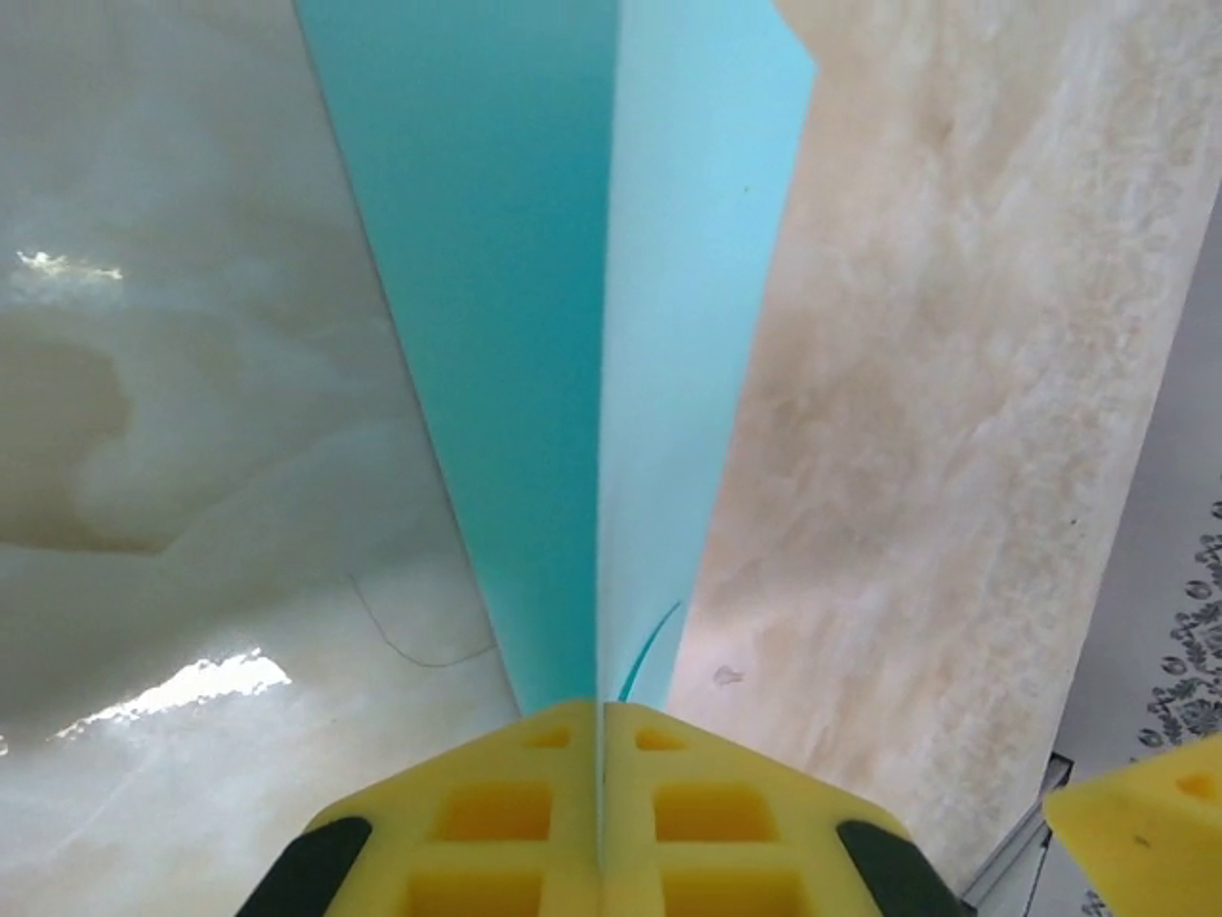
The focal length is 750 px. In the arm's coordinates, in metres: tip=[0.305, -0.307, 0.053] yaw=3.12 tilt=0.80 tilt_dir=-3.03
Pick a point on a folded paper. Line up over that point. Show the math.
Folded paper: at (573, 287)
Where the gripper would land: (426, 616)
Offset right in the picture ≈ 0.029 m
Offset up in the picture ≈ 0.050 m
Picture right, in the arm's axes = (cos(yaw), sin(yaw)) = (cos(3.12), sin(3.12)) = (-1.000, 0.022)
Picture up, in the arm's axes = (-sin(yaw), cos(yaw)) = (-0.022, -1.000)
Move = offset right · picture right + offset up · picture up = 0.029 · (-1.000, 0.022) + 0.050 · (-0.022, -1.000) = (-0.030, -0.049) m
Goal = tip + move = (0.305, -0.307) + (-0.030, -0.049) = (0.275, -0.356) m
Length of the move = √((-0.030)² + (-0.049)²) = 0.057 m
Lined up before moving (within 0.02 m)? 0.057 ≥ 0.02, so no
